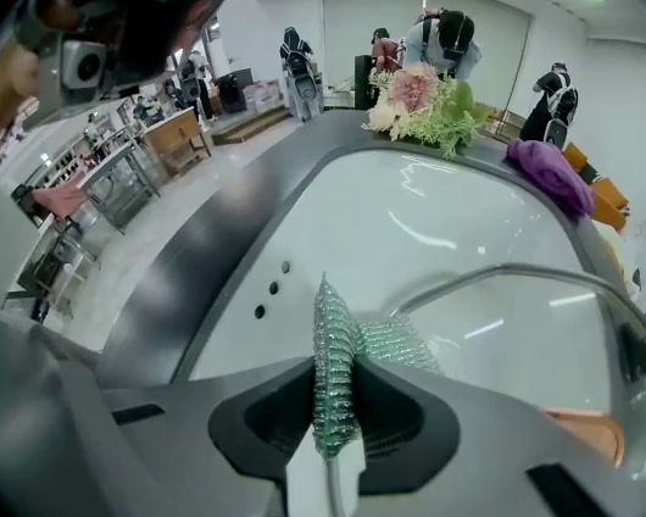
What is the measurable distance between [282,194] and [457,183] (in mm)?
184

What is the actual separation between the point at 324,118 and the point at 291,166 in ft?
0.581

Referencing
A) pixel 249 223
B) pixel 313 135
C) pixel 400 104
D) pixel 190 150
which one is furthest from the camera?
pixel 190 150

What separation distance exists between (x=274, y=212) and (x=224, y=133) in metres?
3.669

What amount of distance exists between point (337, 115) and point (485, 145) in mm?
262

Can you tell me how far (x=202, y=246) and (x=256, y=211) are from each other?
52mm

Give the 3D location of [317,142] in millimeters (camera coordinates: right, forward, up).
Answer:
(-10, 221, 153)

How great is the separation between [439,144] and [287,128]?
343.7 centimetres

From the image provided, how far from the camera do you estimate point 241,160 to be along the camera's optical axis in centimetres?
224.8

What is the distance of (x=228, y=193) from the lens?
0.169 m

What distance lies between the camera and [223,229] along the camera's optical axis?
5.57 inches

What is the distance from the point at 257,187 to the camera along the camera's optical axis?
17.1cm

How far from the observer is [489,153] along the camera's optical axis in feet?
0.614

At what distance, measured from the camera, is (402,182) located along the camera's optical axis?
0.171 metres

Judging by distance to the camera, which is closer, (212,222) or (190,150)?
(212,222)

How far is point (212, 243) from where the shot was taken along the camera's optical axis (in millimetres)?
134

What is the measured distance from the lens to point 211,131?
110.66 inches

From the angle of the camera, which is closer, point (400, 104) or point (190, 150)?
point (400, 104)

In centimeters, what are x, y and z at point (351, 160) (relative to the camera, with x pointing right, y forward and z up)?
(3.2, 20.1, 11.6)

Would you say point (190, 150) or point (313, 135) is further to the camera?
point (190, 150)

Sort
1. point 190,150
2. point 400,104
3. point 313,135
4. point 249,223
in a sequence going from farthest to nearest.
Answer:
point 190,150, point 313,135, point 400,104, point 249,223

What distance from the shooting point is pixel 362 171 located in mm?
188

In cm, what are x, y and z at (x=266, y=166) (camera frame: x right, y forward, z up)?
(-6.5, 19.4, 10.3)
